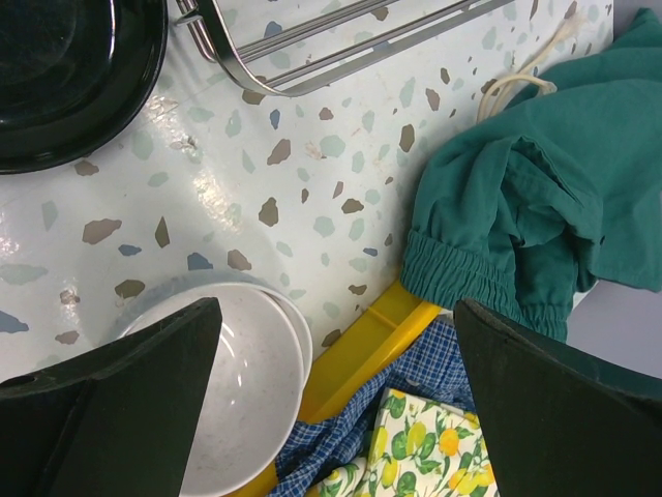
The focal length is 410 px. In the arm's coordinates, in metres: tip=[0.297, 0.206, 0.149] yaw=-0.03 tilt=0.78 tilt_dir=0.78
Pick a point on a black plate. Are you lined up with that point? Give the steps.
Black plate: at (81, 61)
Where the gripper would land if lowered straight down: (213, 222)
Offset right in the image ≈ -0.058 m
Offset up in the image ≈ 0.089 m
Image right, in the arm's axes = (cos(yaw), sin(yaw)) = (cos(-0.03), sin(-0.03)) = (1.000, -0.030)
Image up, in the arm's axes = (-sin(yaw), cos(yaw)) = (0.030, 1.000)
Move = offset right * image right + offset up * image up = -0.058 * (1.000, -0.030) + 0.089 * (0.030, 1.000) = (-0.055, 0.091) m
Target = tip + move = (0.297, 0.206) + (-0.055, 0.091) = (0.242, 0.297) m
Distance to move = sqrt((-0.055)^2 + 0.091^2) = 0.106 m
Lined up (within 0.02 m)? 0.106 >= 0.02, so no
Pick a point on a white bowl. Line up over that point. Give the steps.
White bowl: at (259, 375)
Where the gripper would land if lowered straight down: (213, 222)
Offset right in the image ≈ 0.009 m
Offset up in the image ≈ -0.097 m
Image right, in the arm's axes = (cos(yaw), sin(yaw)) = (cos(-0.03), sin(-0.03)) = (1.000, -0.030)
Image up, in the arm's axes = (-sin(yaw), cos(yaw)) = (0.030, 1.000)
Move = offset right * image right + offset up * image up = 0.009 * (1.000, -0.030) + (-0.097) * (0.030, 1.000) = (0.006, -0.097) m
Target = tip + move = (0.297, 0.206) + (0.006, -0.097) = (0.303, 0.109) m
Distance to move = sqrt(0.006^2 + (-0.097)^2) = 0.097 m
Lined up to begin with (within 0.02 m)? 0.097 >= 0.02, so no
